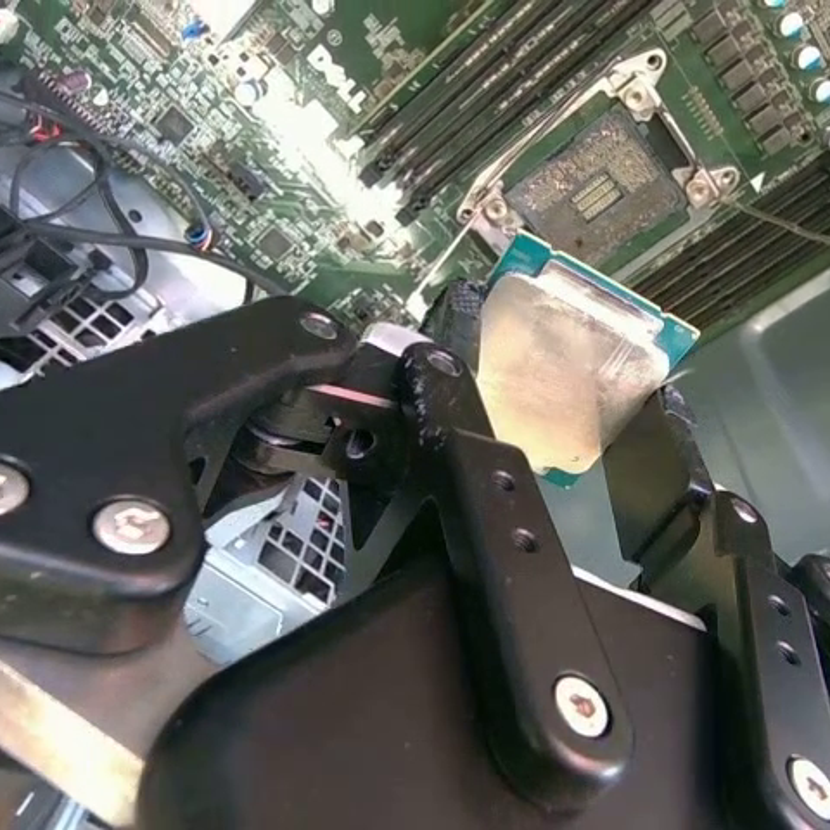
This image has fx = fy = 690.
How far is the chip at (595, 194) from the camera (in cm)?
29.0
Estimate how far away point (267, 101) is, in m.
0.27
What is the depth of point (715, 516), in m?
0.12
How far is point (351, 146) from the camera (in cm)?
27.4
